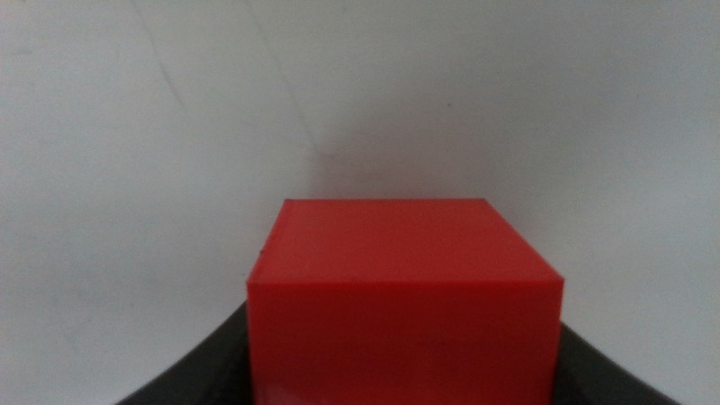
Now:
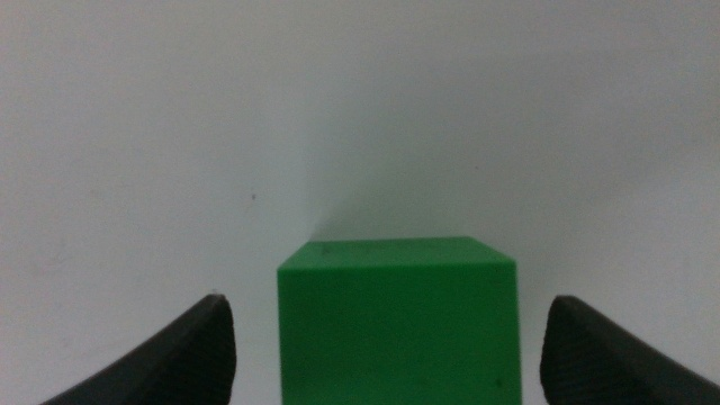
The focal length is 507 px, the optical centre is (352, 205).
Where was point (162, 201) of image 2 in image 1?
out of view
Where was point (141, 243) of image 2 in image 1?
out of view
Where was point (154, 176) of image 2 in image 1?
out of view
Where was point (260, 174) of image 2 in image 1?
out of view
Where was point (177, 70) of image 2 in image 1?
out of view
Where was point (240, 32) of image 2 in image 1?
out of view
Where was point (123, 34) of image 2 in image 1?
out of view
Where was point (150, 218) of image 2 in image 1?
out of view
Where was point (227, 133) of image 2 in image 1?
out of view
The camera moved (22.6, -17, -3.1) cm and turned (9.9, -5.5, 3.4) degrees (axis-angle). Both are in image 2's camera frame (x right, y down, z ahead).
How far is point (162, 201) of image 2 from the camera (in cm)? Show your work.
In image 1: out of view, so can't triangulate
Estimated depth ≈ 15.5 cm
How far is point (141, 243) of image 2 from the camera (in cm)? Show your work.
In image 1: out of view, so can't triangulate
Estimated depth ≈ 15.5 cm
